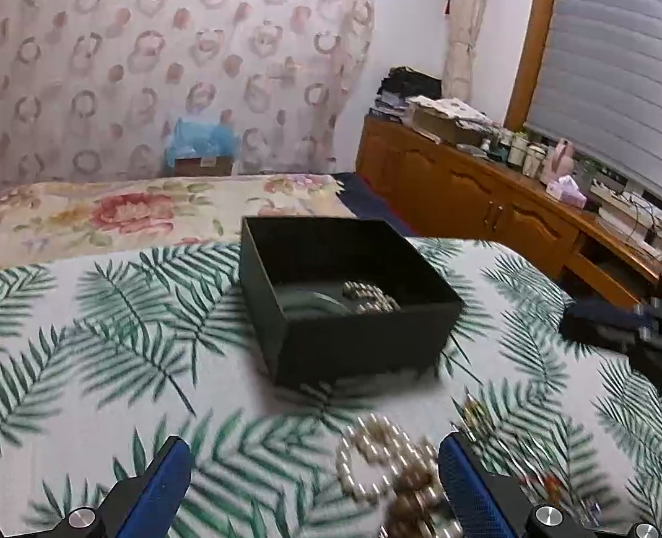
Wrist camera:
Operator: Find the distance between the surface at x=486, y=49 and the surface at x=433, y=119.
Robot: Close to 27.2 in.
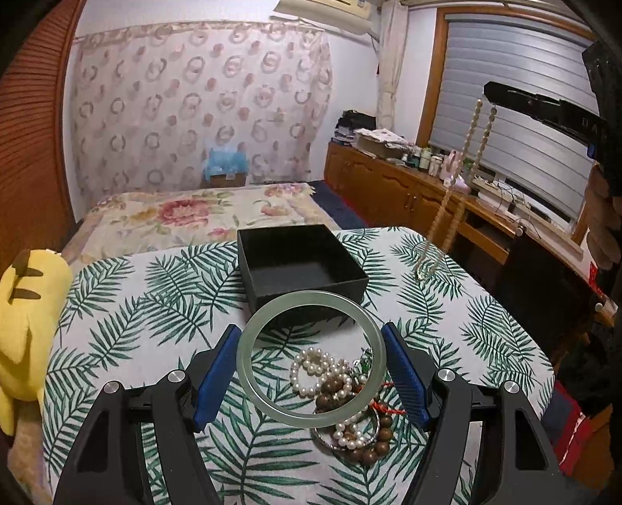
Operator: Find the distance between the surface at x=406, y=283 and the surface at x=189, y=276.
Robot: Close to 12.6 in.
